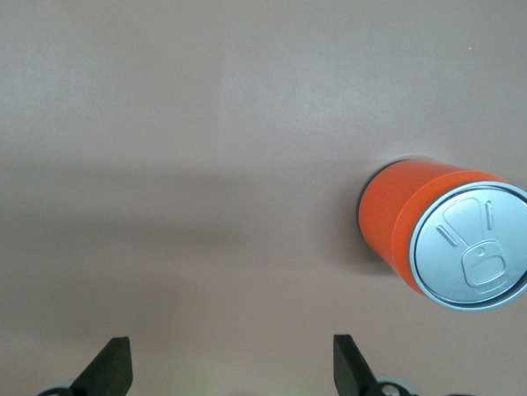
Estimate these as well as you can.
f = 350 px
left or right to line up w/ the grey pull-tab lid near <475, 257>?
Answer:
Right, that's it.
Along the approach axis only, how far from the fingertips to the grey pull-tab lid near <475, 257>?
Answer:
Estimated 24.5 centimeters.
